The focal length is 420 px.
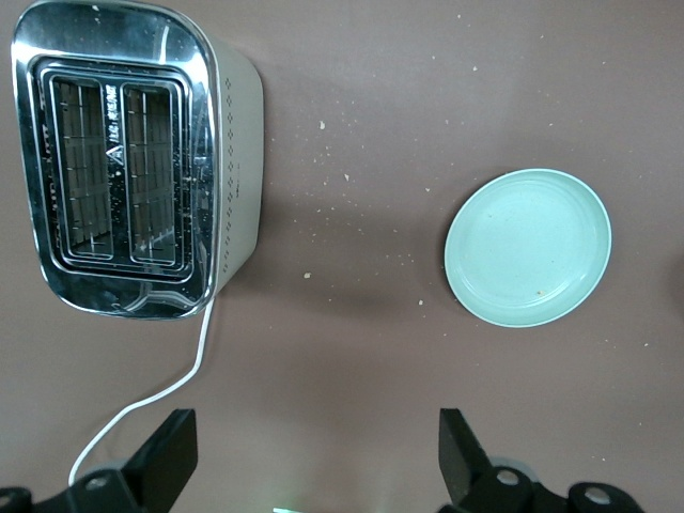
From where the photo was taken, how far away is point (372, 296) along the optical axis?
0.540 m

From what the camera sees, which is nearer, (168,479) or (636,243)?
(168,479)

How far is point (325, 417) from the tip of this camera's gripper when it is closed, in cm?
46.4

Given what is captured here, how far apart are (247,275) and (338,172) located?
0.176 m

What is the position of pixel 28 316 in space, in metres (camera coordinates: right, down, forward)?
(-0.434, 0.076, 0.561)

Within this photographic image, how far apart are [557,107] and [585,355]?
32.7 centimetres

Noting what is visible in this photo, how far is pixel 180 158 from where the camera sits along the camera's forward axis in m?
0.313

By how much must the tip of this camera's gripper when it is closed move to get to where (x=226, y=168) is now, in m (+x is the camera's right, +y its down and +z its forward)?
(-0.087, -0.138, 0.171)

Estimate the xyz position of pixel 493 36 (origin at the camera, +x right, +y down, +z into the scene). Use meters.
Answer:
(0.160, -0.244, 0.446)

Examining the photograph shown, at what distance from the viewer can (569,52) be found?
1.471ft

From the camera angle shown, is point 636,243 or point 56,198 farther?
point 636,243

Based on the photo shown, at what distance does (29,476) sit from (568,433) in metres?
0.821

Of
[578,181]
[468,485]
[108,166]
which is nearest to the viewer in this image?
[468,485]

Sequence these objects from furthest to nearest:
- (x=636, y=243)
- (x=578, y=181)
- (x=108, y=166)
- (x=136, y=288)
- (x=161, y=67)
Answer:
(x=636, y=243) → (x=578, y=181) → (x=136, y=288) → (x=108, y=166) → (x=161, y=67)

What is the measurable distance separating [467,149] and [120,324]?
50.5 centimetres

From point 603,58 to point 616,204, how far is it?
16.7cm

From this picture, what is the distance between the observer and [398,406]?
23.21 inches

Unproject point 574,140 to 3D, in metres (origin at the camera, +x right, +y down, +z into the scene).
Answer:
(0.265, -0.140, 0.476)

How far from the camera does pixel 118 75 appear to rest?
11.65 inches

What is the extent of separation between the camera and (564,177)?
0.471m

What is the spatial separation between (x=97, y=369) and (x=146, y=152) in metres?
0.393

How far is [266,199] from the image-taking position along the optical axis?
505 millimetres

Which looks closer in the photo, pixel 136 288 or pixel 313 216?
pixel 136 288

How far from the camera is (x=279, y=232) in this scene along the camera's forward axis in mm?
517

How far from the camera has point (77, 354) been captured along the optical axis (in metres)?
0.576

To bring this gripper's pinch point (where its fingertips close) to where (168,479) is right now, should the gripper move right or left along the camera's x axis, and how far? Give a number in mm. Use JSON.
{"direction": "left", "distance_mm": 44}

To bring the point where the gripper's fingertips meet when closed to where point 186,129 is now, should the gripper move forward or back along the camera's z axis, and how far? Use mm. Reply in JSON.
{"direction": "forward", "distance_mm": 142}
